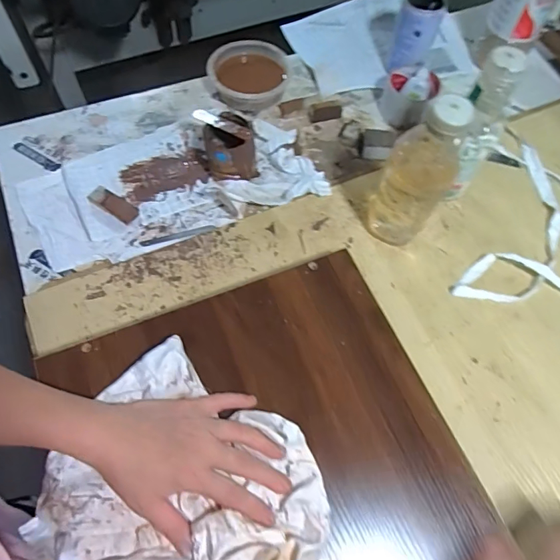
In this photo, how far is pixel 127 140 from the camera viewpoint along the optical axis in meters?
0.669

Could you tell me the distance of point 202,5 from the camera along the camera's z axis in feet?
4.638

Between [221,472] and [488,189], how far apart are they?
0.521 meters

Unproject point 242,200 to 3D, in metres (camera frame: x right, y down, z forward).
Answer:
(-0.049, -0.106, 0.605)

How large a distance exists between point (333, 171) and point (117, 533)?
1.687 ft

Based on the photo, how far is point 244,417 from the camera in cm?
41.9

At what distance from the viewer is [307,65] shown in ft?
2.486

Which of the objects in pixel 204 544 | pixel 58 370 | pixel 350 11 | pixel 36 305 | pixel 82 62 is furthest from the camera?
pixel 82 62

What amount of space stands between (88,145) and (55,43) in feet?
3.075

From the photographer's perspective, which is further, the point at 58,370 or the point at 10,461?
the point at 10,461

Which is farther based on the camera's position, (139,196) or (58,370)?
(139,196)

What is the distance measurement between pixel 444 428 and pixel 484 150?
12.66 inches

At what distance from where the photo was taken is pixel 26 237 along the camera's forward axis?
0.585 metres

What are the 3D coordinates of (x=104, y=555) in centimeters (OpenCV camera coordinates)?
(-14.5, 22.9, 37.6)

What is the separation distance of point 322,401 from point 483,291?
259 mm

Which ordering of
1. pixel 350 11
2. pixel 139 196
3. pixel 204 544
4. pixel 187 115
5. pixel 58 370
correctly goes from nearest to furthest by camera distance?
1. pixel 204 544
2. pixel 58 370
3. pixel 139 196
4. pixel 187 115
5. pixel 350 11

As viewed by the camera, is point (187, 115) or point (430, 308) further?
point (187, 115)

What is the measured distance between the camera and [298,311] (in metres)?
0.489

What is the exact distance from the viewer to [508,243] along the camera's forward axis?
0.600m

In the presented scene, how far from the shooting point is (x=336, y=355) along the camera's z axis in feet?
1.554

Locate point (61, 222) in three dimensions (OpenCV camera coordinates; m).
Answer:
(-0.286, -0.076, 0.594)

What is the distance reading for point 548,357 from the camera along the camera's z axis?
532 mm

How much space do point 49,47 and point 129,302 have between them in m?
1.176
